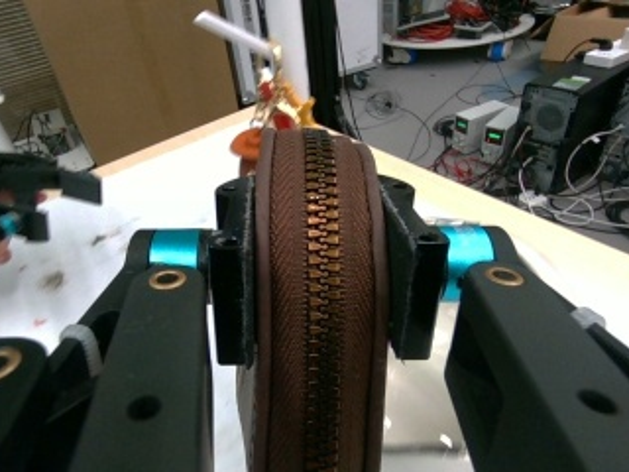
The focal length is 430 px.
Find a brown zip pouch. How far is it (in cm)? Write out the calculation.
Pixel: (309, 388)
Endpoints: (258, 300), (386, 300)
Apparent size = 386 − 258 = 128 px
Physical size ≈ 2.7 cm
Depth = focal length × physical size / apparent size = 430 × 2.7 / 128 = 9.1 cm
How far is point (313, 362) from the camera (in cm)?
8.8
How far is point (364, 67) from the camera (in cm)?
275.1
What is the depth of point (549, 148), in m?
1.374
